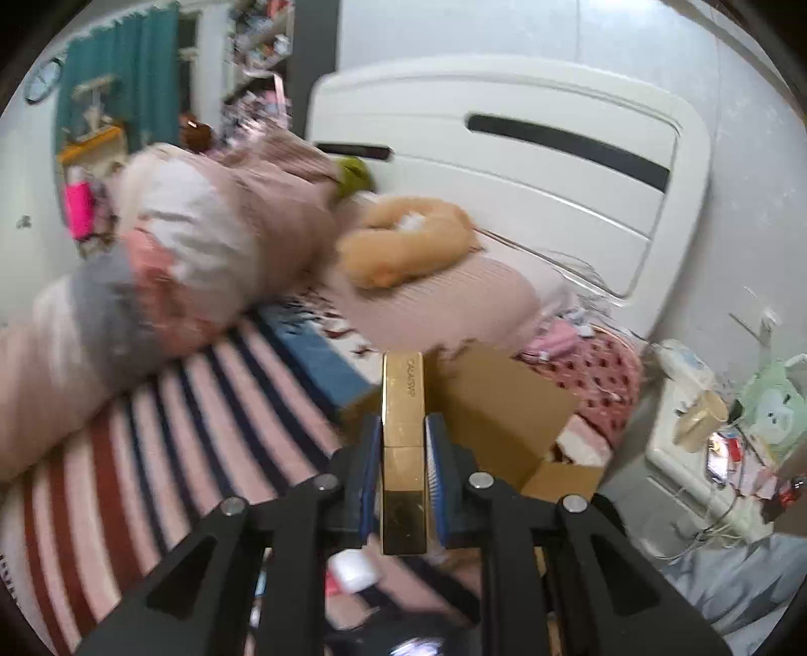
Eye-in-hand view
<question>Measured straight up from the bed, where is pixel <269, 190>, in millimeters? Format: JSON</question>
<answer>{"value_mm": 265}</answer>
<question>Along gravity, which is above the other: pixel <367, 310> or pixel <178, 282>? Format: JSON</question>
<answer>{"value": "pixel <178, 282>"}</answer>
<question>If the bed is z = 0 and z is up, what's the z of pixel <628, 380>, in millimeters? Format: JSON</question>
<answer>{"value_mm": 22}</answer>
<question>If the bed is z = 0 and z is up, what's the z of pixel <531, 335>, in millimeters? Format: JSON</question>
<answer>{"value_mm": 51}</answer>
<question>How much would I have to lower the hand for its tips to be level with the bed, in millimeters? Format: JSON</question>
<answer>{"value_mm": 271}</answer>
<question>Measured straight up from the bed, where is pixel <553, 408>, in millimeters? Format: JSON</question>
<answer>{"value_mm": 146}</answer>
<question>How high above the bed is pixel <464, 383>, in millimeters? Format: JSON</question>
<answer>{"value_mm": 127}</answer>
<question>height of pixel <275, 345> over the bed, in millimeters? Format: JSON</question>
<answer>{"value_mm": 0}</answer>
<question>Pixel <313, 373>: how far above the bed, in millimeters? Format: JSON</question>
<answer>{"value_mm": 0}</answer>
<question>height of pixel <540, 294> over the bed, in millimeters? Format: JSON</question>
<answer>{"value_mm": 100}</answer>
